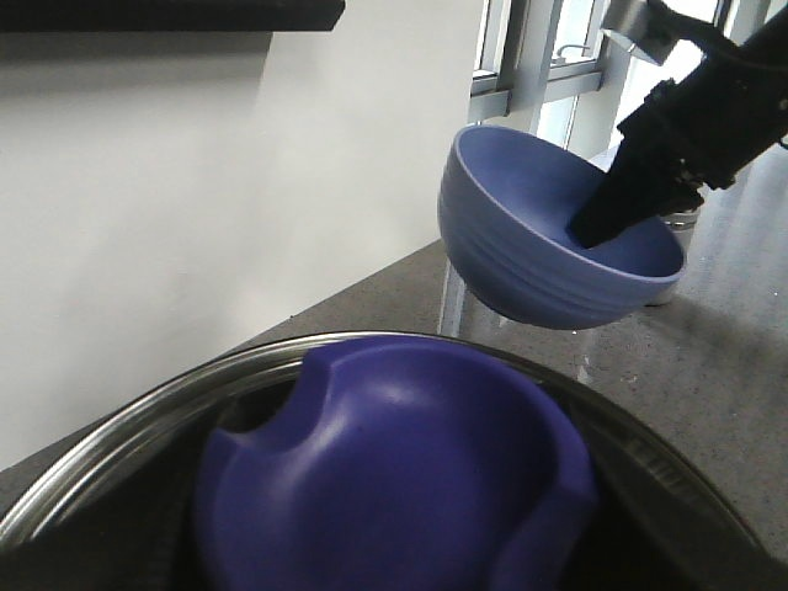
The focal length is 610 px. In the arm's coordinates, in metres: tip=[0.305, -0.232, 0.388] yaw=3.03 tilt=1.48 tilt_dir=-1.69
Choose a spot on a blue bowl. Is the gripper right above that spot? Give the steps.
Blue bowl: at (512, 190)
Spot straight below the gripper: (392, 443)
Gap right in the image ≈ 0.085 m
Gap up in the image ≈ 0.291 m
Image right, in the arm's axes = (cos(yaw), sin(yaw)) = (cos(3.03), sin(3.03)) = (-0.994, 0.111)
Image up, in the arm's axes = (-sin(yaw), cos(yaw)) = (-0.111, -0.994)
Move = gap right * image right + gap up * image up = 0.085 * (-0.994, 0.111) + 0.291 * (-0.111, -0.994) = (-0.117, -0.280) m
New position = tip + move = (0.305, -0.232) + (-0.117, -0.280) = (0.188, -0.512) m
Length of the move = sqrt((-0.117)^2 + (-0.280)^2) = 0.303 m
Lined up (within 0.02 m)? 0.303 >= 0.02, so no
